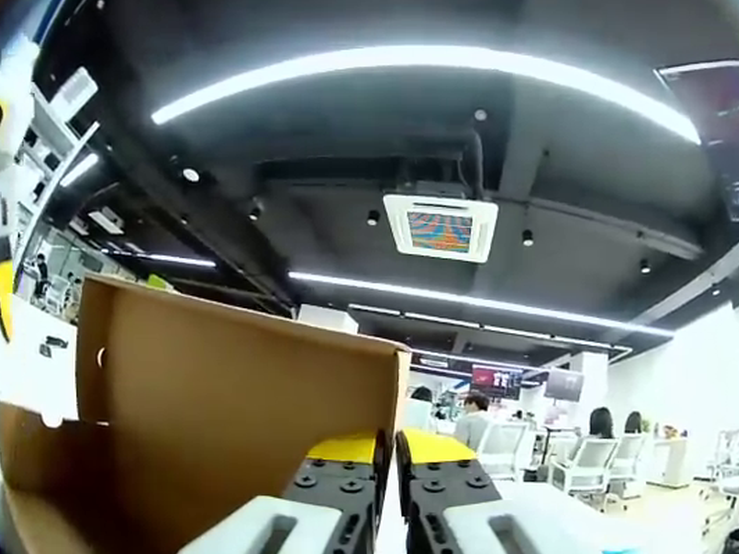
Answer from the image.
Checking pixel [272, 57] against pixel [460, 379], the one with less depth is pixel [272, 57].
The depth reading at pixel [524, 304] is 3.84 m.
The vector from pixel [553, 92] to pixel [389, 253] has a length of 2.56 m.
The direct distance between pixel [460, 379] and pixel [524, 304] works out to 1.95 m.
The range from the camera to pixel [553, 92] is 1.40 m.
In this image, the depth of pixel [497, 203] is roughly 2.47 m.
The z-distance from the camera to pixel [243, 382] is 0.14 m.
